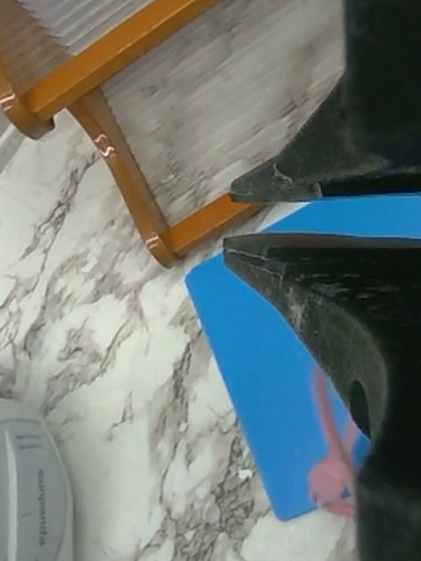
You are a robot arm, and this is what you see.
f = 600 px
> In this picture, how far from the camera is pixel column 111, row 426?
about 40.8 cm
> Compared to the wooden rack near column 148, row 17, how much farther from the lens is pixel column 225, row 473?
about 10.3 cm
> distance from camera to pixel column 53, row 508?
about 35.4 cm
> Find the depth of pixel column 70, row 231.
about 45.7 cm
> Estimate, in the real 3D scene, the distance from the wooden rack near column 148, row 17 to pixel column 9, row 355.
about 28.1 cm
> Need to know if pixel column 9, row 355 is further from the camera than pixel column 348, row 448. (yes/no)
yes
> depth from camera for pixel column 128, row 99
about 46.4 cm
